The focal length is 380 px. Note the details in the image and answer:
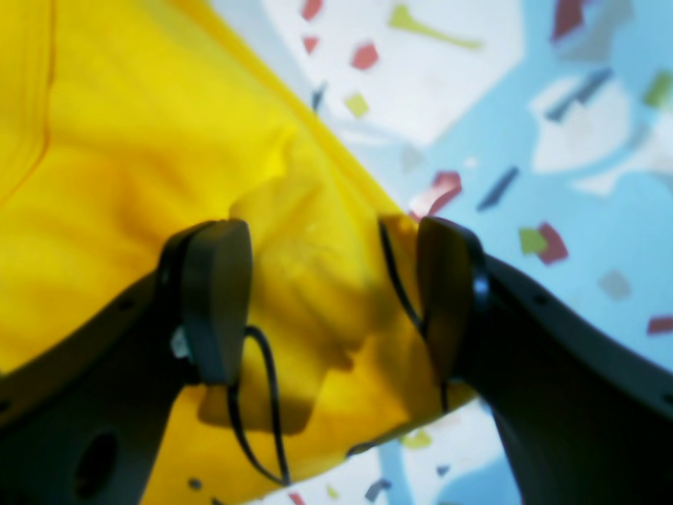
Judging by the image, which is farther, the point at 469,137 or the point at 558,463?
the point at 469,137

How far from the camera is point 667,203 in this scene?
95 mm

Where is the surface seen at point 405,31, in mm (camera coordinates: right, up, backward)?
(19, 61, -106)

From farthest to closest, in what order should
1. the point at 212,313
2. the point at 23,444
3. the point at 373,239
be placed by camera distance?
1. the point at 373,239
2. the point at 212,313
3. the point at 23,444

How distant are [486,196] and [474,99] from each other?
1.03 inches

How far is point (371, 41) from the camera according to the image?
0.110 metres

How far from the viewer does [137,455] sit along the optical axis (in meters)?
0.074

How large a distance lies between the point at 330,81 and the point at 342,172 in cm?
2.7

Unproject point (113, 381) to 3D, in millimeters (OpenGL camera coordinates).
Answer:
(-39, -23, -66)

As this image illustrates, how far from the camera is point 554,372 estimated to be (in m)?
0.065

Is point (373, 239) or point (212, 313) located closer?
point (212, 313)

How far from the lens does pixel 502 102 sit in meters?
0.102

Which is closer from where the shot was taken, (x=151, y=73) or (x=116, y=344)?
(x=116, y=344)

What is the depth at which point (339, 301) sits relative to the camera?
0.126 metres

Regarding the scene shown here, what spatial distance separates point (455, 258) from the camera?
3.36 inches

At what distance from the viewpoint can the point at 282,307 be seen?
0.131 metres

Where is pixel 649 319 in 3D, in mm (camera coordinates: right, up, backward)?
(83, -18, -102)

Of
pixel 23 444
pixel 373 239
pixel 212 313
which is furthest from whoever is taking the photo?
pixel 373 239

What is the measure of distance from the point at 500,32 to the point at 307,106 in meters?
0.056

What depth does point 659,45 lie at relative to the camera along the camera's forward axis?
0.089m

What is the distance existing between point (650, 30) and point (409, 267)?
82 mm

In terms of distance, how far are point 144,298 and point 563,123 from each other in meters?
0.109

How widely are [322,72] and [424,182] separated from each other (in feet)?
0.149
